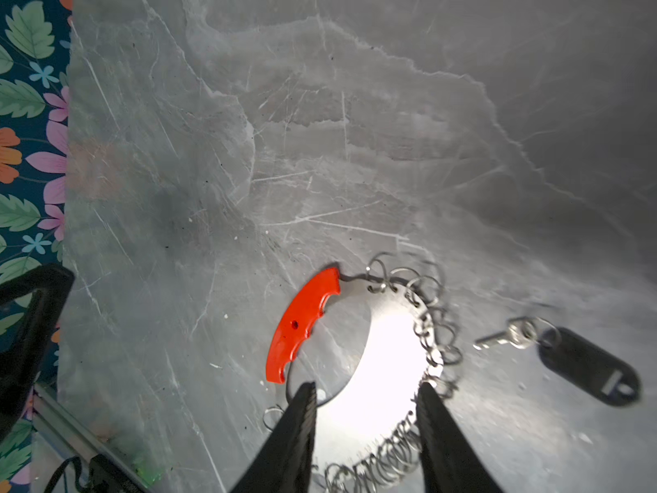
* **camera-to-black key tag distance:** 15.4 cm
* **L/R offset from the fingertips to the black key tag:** right 11.6 cm
